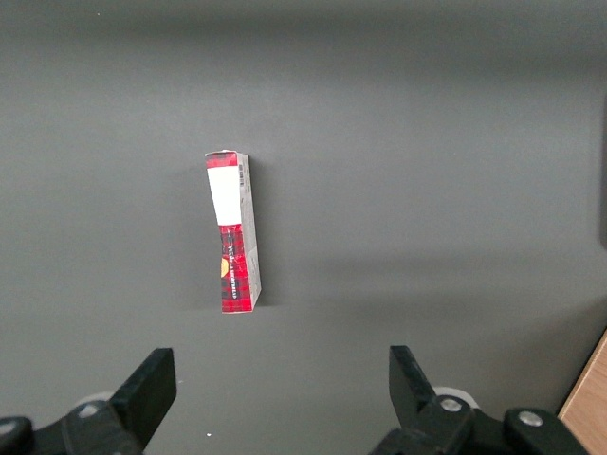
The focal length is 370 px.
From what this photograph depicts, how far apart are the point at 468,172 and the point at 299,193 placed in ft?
0.792

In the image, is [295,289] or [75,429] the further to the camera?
[295,289]

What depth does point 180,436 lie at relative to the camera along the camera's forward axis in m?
0.603

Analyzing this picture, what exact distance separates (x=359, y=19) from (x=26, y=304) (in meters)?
0.637

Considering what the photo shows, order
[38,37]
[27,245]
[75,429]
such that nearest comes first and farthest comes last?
1. [75,429]
2. [38,37]
3. [27,245]

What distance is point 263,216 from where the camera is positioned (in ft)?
1.746

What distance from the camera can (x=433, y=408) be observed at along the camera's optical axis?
3.74 inches

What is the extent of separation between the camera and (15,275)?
54.6 cm

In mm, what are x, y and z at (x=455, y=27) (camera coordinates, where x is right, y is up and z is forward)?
(199, 274, 486)

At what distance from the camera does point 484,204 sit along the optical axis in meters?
0.528

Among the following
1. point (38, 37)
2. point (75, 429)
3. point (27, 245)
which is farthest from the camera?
point (27, 245)

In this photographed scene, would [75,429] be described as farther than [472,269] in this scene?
No

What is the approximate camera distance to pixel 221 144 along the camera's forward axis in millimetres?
523

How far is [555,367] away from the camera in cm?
58.2

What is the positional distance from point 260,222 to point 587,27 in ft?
1.680

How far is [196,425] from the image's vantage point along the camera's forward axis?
599mm

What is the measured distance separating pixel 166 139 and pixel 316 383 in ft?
1.418

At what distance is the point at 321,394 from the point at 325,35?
53.3cm

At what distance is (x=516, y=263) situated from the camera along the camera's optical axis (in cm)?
54.5

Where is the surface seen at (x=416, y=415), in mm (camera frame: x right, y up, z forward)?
(30, -49, 98)

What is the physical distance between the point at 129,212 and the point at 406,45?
450 millimetres

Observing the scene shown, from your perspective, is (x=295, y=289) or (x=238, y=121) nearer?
(x=238, y=121)

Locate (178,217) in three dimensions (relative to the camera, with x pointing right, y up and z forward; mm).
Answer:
(-184, 22, 532)
